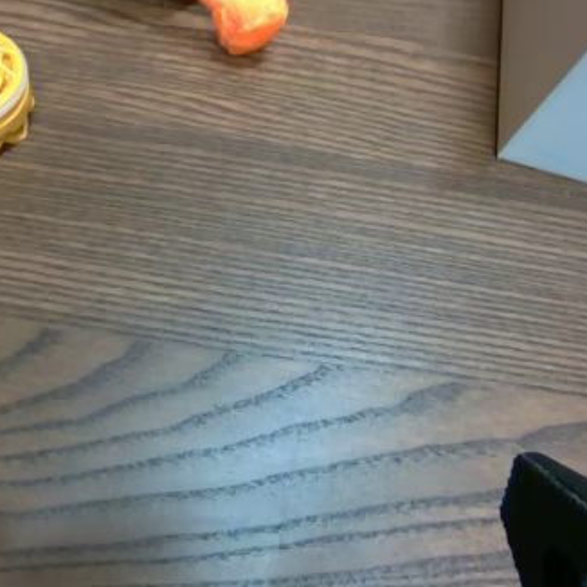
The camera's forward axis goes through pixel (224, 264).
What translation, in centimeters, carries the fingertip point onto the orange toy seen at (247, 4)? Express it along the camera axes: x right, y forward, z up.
[1.0, 14.1, 13.9]
